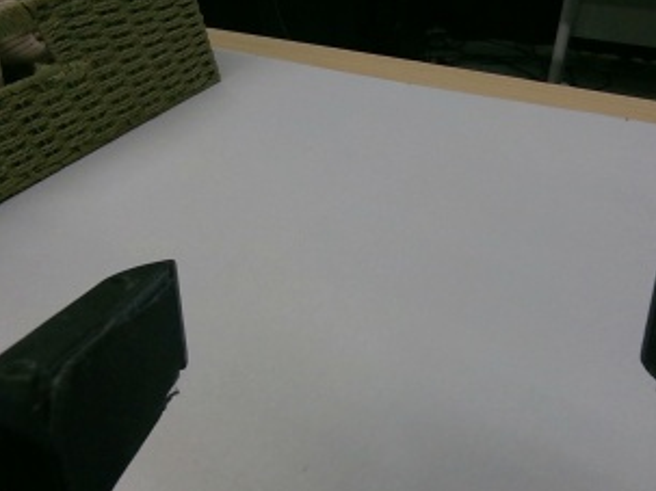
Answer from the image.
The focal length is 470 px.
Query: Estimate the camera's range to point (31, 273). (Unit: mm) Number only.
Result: 320
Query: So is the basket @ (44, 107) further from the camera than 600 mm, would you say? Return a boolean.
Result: False
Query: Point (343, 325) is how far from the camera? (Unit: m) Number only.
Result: 0.257
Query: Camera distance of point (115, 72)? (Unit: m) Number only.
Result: 0.417
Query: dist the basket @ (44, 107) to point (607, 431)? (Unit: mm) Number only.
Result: 432
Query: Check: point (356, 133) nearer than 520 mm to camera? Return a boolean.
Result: True
